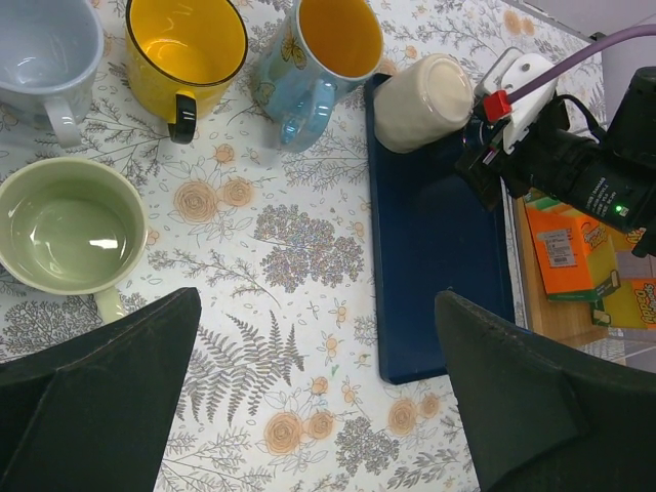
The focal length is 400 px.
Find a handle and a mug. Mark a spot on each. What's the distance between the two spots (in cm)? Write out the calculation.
Handle: at (180, 130), depth ≈ 30.2 cm
Mug: at (74, 222), depth ≈ 32.4 cm
Offset in the image plane ≈ 11.7 cm
Depth offset = 32.4 - 30.2 = 2.2 cm
Distance = sqrt(offset in the image plane^2 + depth offset^2) = sqrt(11.7^2 + 2.2^2) = 11.9 cm
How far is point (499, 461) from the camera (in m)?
0.10
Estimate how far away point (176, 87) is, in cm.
29.6
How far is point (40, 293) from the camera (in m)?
0.31
